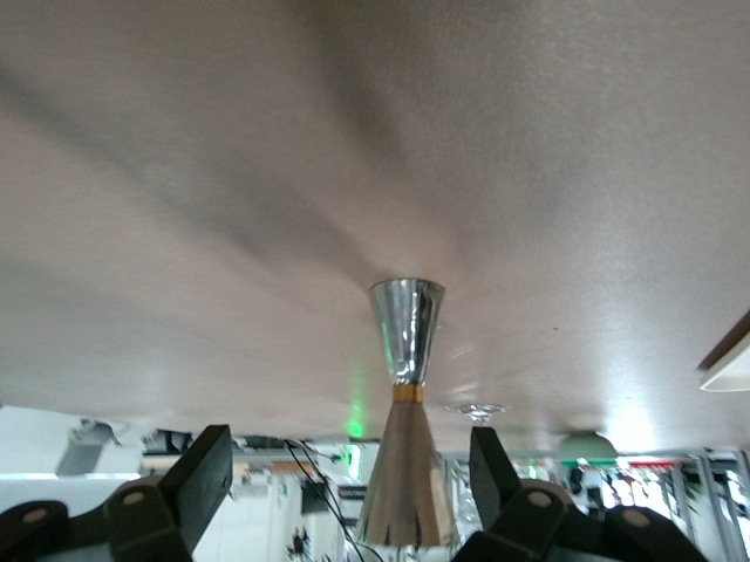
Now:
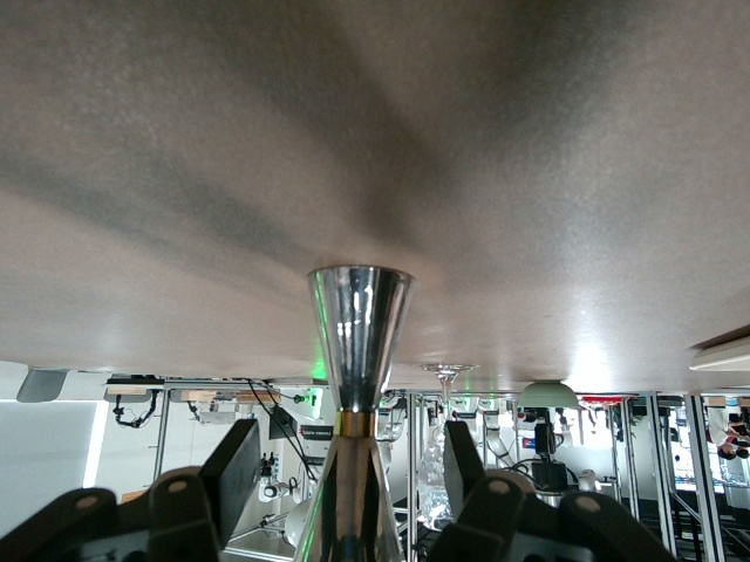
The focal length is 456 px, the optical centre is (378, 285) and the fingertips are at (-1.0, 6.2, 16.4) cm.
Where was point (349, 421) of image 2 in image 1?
[403, 396]
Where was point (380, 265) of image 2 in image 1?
[419, 277]
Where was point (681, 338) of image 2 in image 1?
[694, 347]
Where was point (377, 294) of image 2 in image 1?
[419, 299]
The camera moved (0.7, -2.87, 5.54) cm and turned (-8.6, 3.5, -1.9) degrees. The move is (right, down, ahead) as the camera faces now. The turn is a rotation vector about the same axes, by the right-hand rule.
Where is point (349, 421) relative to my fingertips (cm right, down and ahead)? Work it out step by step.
Match in image 1: (403, 396)
Lens distortion: small
Without the rotation = (403, 396) rotated by (8.6, -3.5, 1.9) degrees = (372, 326)
Parallax in y = 326 − 421 = -95 px
Pixels from centre = 326 − 285 = 41 px
Depth = (focal length × move down − pixels from centre × move ahead) ÷ parallax = (456 × (-2.87) − 41 × 5.54) ÷ (-95) = (-1308.72 − 227.14) ÷ (-95) = -1535.86 ÷ (-95) = 16.2 cm
Right of the camera = (x − centre x) × depth ÷ focal length = (349 − 378) × 16.2 ÷ 456 = -1.0 cm
Down from the camera = (y − centre y) × depth ÷ focal length = (421 − 285) × 16.2 ÷ 456 = 4.8 cm
Offset = (right, down, depth) − fingertips = (-1.0, 4.8, 16.2) − (-1.0, 6.2, 16.4) = (0.0, -1.4, -0.2) cm
If I closed now, would that point be between the fingertips? maybe
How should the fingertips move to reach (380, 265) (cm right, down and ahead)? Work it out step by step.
Match in image 1: (419, 277)
Lens distortion: small
Without the rotation = (419, 277) rotated by (8.6, -3.5, 1.9) degrees = (393, 209)
Parallax in y = 209 − 265 = -56 px
Pixels from centre = 209 − 285 = -76 px
Depth = (focal length × move down − pixels from centre × move ahead) ÷ parallax = (456 × (-2.87) − (-76) × 5.54) ÷ (-56) = (-1308.72 − (-421.04)) ÷ (-56) = -887.68 ÷ (-56) = 15.9 cm
Right of the camera = (x − centre x) × depth ÷ focal length = (380 − 378) × 15.9 ÷ 456 = 0.1 cm
Down from the camera = (y − centre y) × depth ÷ focal length = (265 − 285) × 15.9 ÷ 456 = -0.7 cm
Offset = (right, down, depth) − fingertips = (0.1, -0.7, 15.9) − (-1.0, 6.2, 16.4) = (1.1, -6.9, -0.5) cm
If I closed now, would that point be between the fingertips? no
